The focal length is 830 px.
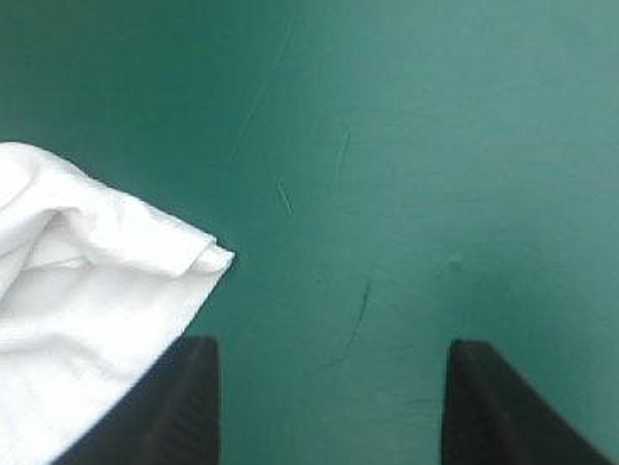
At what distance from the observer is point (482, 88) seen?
33.1 cm

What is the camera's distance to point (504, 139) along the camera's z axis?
32.8 cm

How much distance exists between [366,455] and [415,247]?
0.084 m

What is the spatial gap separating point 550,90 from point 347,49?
0.084 meters

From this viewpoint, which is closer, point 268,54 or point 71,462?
point 71,462

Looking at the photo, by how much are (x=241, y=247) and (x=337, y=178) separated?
5.0 centimetres

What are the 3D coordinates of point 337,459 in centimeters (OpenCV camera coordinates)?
(1.1, 8.9, 33.8)

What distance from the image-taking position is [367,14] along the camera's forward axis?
1.124ft

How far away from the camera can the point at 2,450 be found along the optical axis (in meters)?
0.361

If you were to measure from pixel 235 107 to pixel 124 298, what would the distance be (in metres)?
0.093

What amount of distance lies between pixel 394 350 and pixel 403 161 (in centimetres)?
7.6

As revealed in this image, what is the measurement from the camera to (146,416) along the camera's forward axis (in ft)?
0.313

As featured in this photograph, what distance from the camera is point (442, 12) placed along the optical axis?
33.6cm

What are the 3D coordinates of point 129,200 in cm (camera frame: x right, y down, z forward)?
(-7.5, -1.4, 35.0)

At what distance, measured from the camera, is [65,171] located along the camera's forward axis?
362 millimetres

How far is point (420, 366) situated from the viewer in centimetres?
33.2

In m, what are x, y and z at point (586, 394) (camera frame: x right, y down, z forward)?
(0.104, 0.061, 0.318)

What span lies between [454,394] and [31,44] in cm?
31.9

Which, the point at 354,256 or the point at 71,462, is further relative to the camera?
the point at 354,256

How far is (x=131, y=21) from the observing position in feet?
1.203
